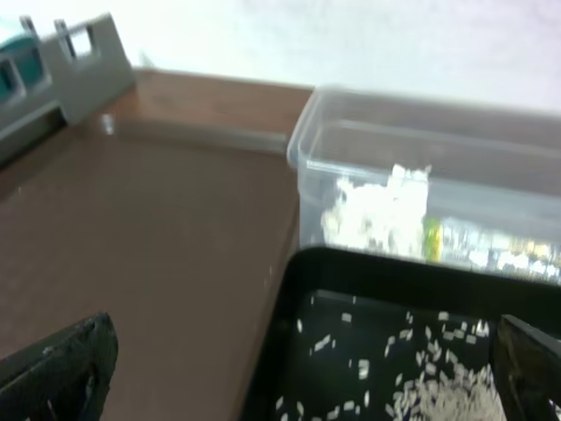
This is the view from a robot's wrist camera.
What is the distance between the camera and point (x=324, y=197)? Reply in plain English. Answer: Its depth is about 0.246 m.
Range to point (x=243, y=22)? Reply in plain English. Answer: Maybe 0.554 m.
Give the depth of point (x=403, y=19) relative to the camera. Reply in plain English. Answer: Looks like 0.493 m.
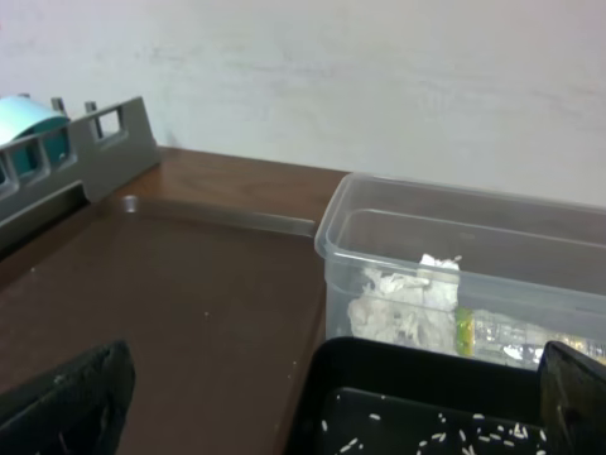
What is the distance between the camera and point (x=576, y=325)? Reply in plain English. Answer: Its depth is about 0.275 m.
Range to point (x=337, y=268)? Reply in plain English. Answer: Maybe 0.254 m.
Give the depth of point (x=32, y=129) relative to the camera. Reply in plain English. Answer: Looks like 0.423 m.
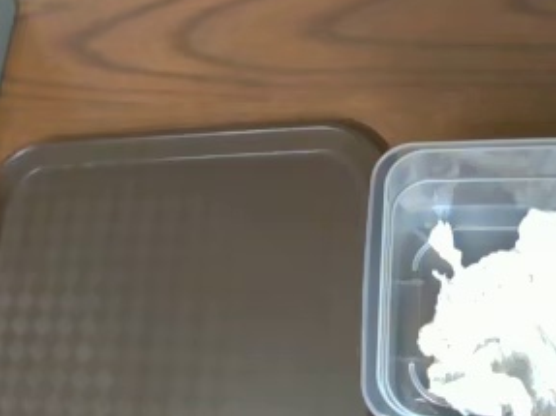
What is the distance between the camera and point (x=169, y=78)? Reply in plain English. Answer: Its depth is about 0.473 m.
Range to point (x=547, y=345)? Reply in plain English. Answer: Maybe 0.336 m.
Give the depth of point (x=417, y=192) relative to the camera. Reply in plain English. Answer: Looks like 0.308 m.
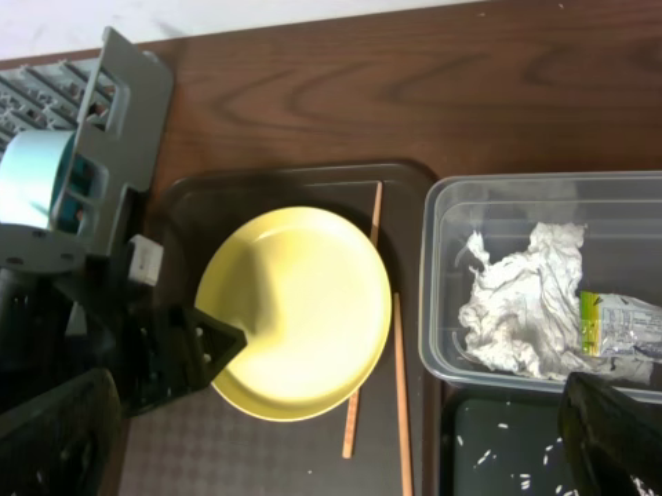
What is the distance between the camera and point (x=32, y=175)? Reply in plain English. Answer: Its depth is about 0.385 m.
Range to point (x=221, y=62)? Reply in plain English. Answer: Maybe 0.525 m.
Give the depth of point (x=349, y=193) relative to the camera. Reply in plain English. Answer: Looks like 0.426 m.
